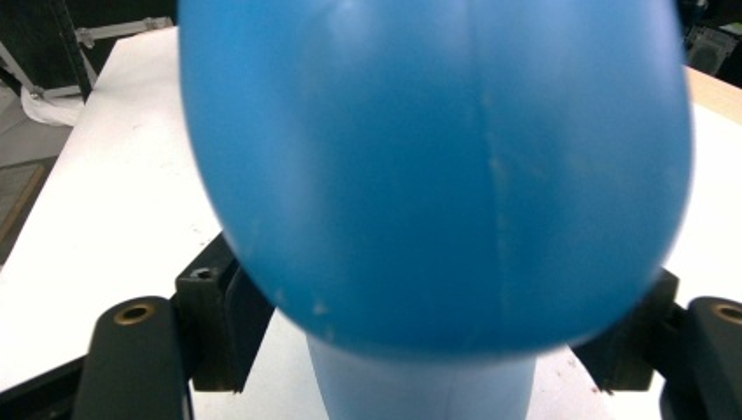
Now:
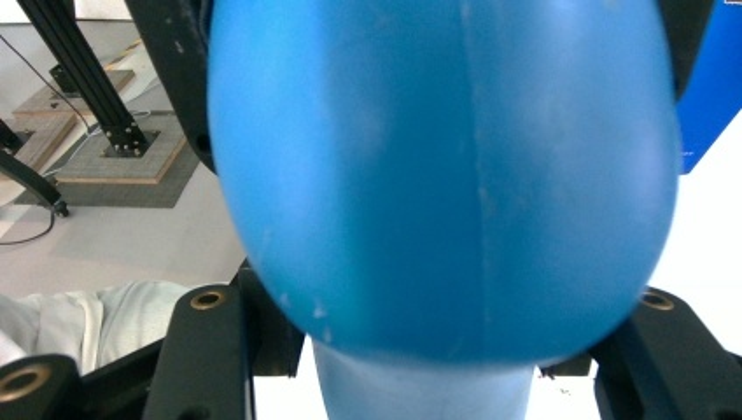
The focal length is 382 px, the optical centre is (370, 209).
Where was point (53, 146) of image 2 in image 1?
out of view
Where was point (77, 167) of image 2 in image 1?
out of view
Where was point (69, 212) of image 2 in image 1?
out of view
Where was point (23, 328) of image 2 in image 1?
out of view
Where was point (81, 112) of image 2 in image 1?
out of view
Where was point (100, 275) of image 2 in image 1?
out of view
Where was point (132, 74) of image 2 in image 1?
out of view
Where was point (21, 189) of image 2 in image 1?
out of view
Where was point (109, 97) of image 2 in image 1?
out of view
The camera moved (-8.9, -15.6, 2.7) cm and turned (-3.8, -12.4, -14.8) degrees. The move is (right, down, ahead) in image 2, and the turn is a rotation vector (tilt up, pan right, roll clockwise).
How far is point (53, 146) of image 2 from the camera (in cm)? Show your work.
Match in image 1: out of view, so can't triangulate
Estimated depth ≈ 159.5 cm
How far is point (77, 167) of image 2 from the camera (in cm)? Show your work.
Match in image 1: out of view, so can't triangulate
Estimated depth ≈ 147.3 cm
